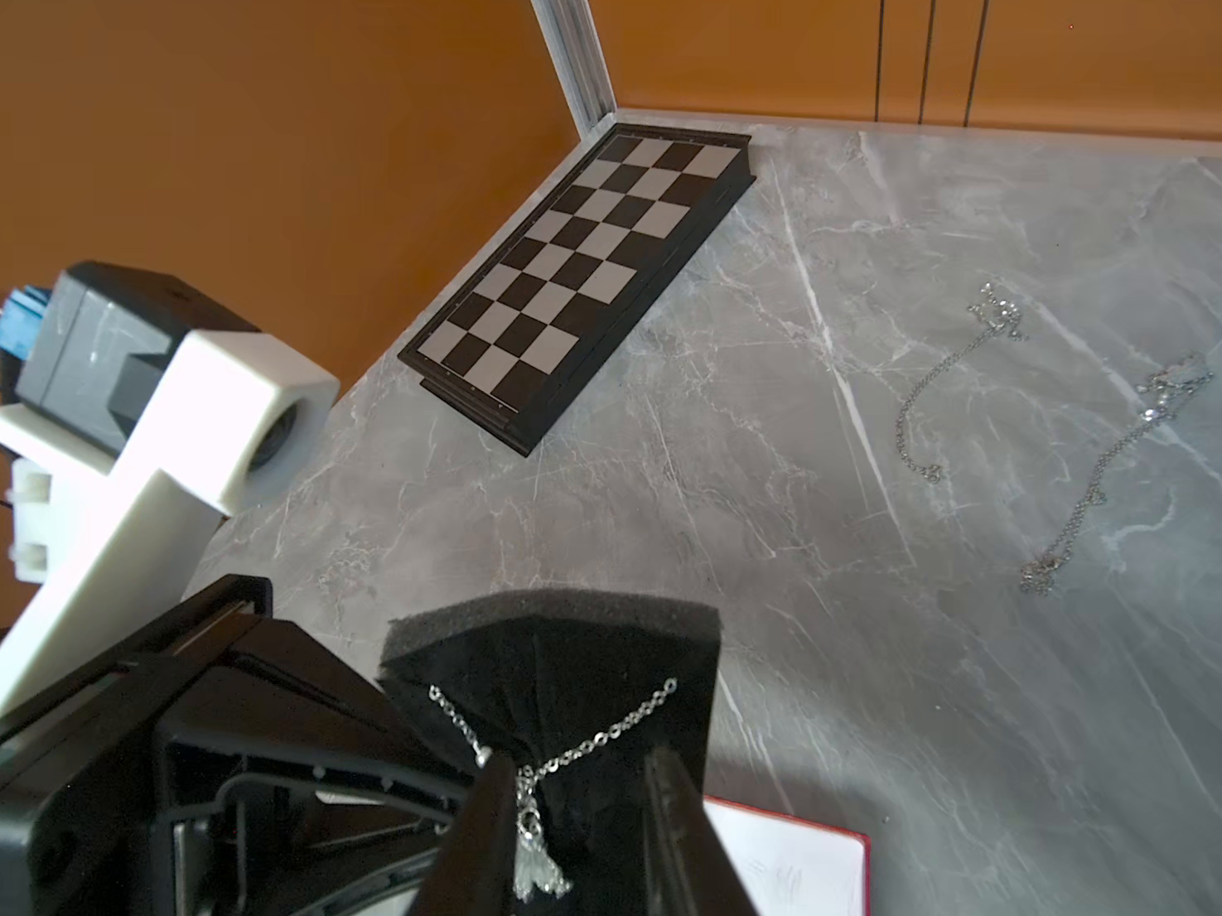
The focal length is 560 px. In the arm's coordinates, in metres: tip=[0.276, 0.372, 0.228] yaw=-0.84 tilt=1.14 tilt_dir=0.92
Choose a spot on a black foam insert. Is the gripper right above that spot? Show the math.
Black foam insert: pixel (577, 656)
Going straight down, the gripper lands at: (634, 803)
Offset right in the picture ≈ -0.006 m
Offset up in the picture ≈ 0.024 m
Picture right, in the arm's axes = (cos(yaw), sin(yaw)) = (cos(-0.84), sin(-0.84)) = (0.667, -0.745)
Picture up, in the arm's axes = (-sin(yaw), cos(yaw)) = (0.745, 0.667)
Move = offset right × picture right + offset up × picture up = -0.006 × (0.667, -0.745) + 0.024 × (0.745, 0.667) = (0.014, 0.020) m
Goal = tip + move = (0.276, 0.372) + (0.014, 0.020) = (0.290, 0.392) m
Distance to move = √(0.014² + 0.020²) = 0.024 m
Lined up (within 0.02 m)? 0.024 ≥ 0.02, so no
